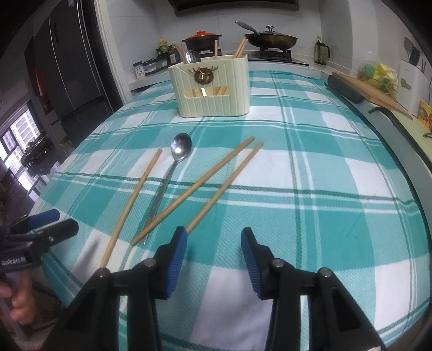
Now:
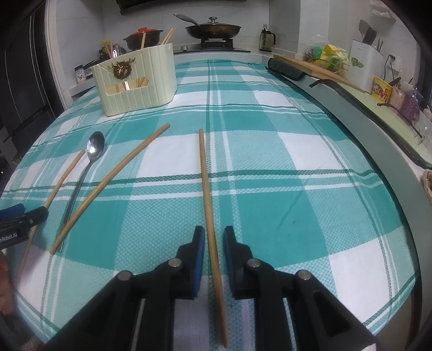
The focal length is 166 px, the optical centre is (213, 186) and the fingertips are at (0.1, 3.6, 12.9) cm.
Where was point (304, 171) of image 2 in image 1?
[364, 196]
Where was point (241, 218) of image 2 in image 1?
[320, 229]
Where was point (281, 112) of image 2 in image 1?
[346, 137]
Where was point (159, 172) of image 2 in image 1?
[253, 182]
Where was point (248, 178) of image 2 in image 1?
[325, 197]
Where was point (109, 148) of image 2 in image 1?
[195, 151]
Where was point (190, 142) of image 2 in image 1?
[276, 158]
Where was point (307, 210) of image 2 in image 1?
[365, 229]
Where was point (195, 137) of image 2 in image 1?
[280, 154]
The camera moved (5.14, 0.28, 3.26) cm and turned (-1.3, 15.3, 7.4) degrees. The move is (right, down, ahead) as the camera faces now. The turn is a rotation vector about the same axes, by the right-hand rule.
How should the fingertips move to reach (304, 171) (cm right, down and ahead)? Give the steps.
Match in image 1: (364, 196)
Lens distortion: too large to triangulate
Estimated depth ≈ 16.7 cm
Right of the camera ≈ 10.4 cm
Down from the camera ≈ -1.7 cm
Offset = (right, down, depth) - fingertips = (10.4, -1.7, 16.7) - (0.1, 3.6, 12.9) = (10.3, -5.3, 3.8) cm
Would closing now pinch that exact spot? no
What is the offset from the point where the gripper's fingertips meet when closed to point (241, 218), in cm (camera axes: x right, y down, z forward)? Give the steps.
Match in image 1: (320, 229)
Lens distortion: too large to triangulate
Estimated depth ≈ 13.6 cm
Right of the camera = (x - centre x) × depth / focal length = (241 - 213) × 13.6 / 166 = 2.3 cm
Down from the camera = (y - centre y) × depth / focal length = (218 - 186) × 13.6 / 166 = 2.6 cm
Offset = (right, down, depth) - fingertips = (2.3, 2.6, 13.6) - (0.1, 3.6, 12.9) = (2.2, -1.0, 0.7) cm
Would closing now pinch that exact spot? maybe
